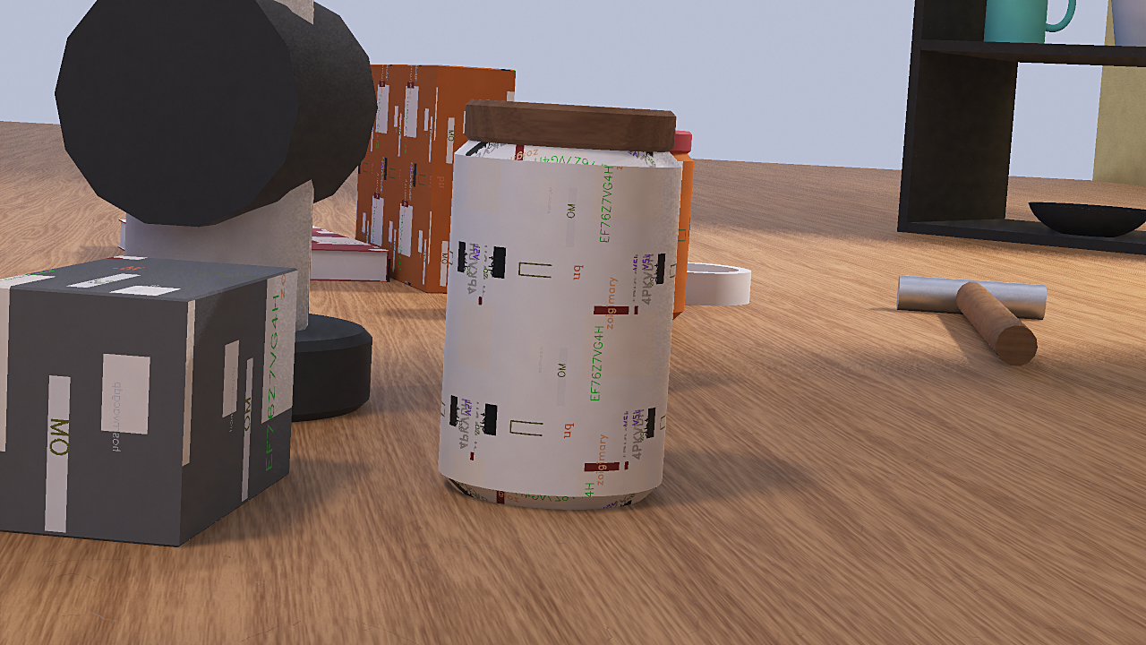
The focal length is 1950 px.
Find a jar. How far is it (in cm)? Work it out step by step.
Location: (560, 305)
Edge pixels: (547, 508), (571, 105)
Apparent span = √((571 − 547)² + (508 − 105)²) = 404 px
True span ≈ 14.2 cm
Distance = focal length × true span ÷ apparent span = 1950 × 14.2 ÷ 404 = 68.5 cm
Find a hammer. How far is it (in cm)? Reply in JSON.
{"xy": [982, 309], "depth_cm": 130.7}
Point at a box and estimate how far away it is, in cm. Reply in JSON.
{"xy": [142, 396], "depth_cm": 59.8}
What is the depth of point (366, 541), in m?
0.625
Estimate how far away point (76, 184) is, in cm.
253.9
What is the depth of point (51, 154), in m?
3.398
